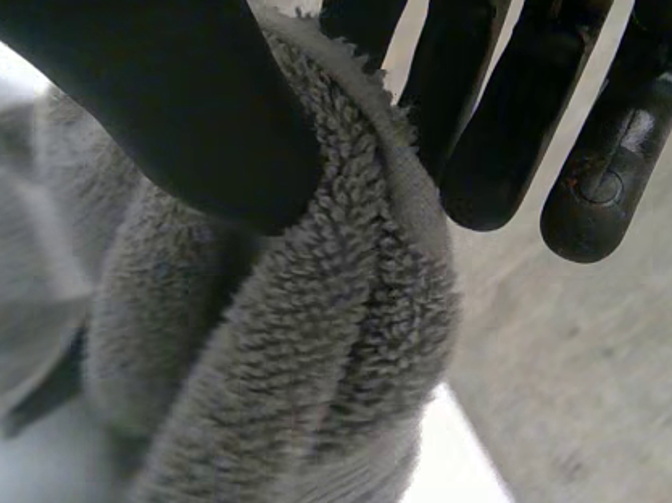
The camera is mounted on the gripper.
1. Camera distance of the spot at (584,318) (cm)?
about 63.6 centimetres
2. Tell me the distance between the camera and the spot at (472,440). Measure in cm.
about 67.0 centimetres
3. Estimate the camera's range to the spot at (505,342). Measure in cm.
about 68.1 centimetres
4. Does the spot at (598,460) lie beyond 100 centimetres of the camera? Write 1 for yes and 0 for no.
0
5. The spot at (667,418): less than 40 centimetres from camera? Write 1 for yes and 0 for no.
0
